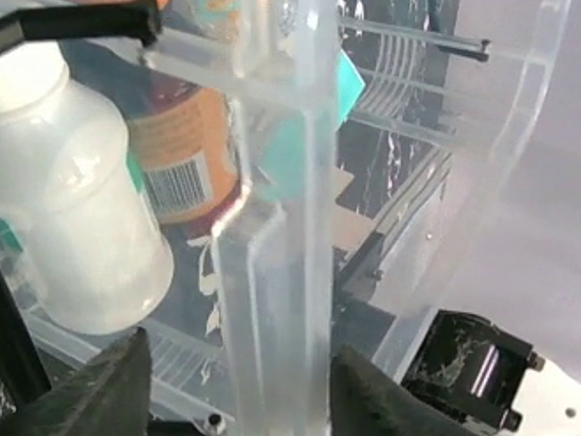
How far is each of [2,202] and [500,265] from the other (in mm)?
694

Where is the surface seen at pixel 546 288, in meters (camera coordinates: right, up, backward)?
(0.281, -0.079, -0.779)

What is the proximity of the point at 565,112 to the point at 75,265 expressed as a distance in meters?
0.586

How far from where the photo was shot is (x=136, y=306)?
0.676 feet

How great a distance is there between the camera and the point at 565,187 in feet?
2.325

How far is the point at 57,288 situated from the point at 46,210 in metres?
0.031

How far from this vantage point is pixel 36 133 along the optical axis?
163mm

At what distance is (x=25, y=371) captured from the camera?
119mm

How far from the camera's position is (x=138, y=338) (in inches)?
5.38

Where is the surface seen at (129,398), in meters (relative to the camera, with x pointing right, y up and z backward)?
(-0.027, -0.031, -0.114)

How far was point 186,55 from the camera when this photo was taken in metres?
0.096

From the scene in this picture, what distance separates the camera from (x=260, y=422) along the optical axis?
143 millimetres

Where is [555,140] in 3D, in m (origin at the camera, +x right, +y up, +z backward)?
(0.254, 0.074, -0.689)

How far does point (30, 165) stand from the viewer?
0.165 m

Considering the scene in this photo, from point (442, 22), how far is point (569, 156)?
206mm

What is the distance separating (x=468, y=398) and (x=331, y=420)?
36.0 centimetres

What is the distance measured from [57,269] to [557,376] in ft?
1.299

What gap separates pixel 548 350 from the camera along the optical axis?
82.1cm
